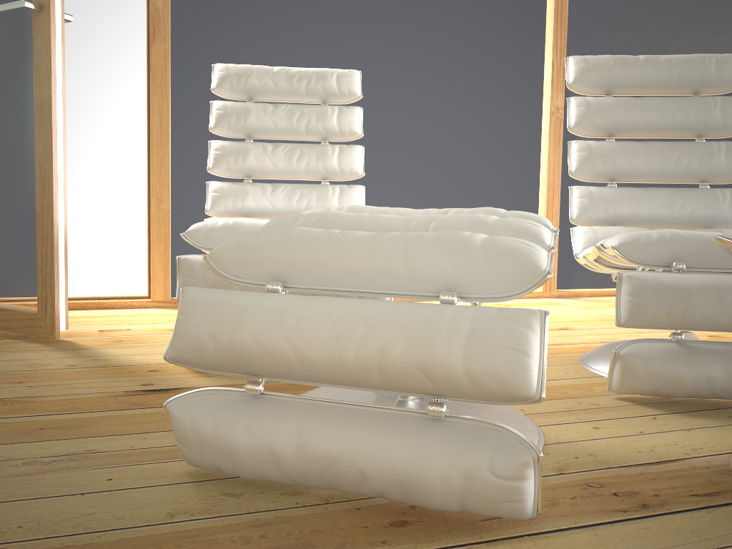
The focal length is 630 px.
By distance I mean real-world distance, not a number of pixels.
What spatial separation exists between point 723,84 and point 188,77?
2.01m

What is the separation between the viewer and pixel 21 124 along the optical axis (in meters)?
1.97

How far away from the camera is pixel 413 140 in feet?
9.73

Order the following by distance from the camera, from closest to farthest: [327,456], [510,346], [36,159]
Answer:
[510,346]
[327,456]
[36,159]

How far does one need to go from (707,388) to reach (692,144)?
3.00 feet

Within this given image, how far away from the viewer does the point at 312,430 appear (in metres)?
0.90

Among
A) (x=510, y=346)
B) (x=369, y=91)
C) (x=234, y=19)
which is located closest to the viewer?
(x=510, y=346)

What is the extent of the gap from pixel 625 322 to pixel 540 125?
6.40 ft

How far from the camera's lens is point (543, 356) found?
0.83m

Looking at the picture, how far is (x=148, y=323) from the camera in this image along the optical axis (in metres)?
2.31

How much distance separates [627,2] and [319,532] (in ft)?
10.7

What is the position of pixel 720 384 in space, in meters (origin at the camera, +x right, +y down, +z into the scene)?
(0.78, 0.28, 1.39)

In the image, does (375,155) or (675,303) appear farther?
(375,155)

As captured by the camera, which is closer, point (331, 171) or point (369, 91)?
point (331, 171)

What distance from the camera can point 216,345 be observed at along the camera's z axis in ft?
3.03

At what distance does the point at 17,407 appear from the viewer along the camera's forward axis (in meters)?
1.33

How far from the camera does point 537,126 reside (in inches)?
124

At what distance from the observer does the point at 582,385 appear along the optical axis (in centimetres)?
159

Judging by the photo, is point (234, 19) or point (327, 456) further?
point (234, 19)

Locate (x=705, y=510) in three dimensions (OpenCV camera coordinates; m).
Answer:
(0.50, 0.37, 0.93)

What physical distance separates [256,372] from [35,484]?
39cm

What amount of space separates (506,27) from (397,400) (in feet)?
7.99

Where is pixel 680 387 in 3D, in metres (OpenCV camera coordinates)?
(0.70, 0.29, 1.40)
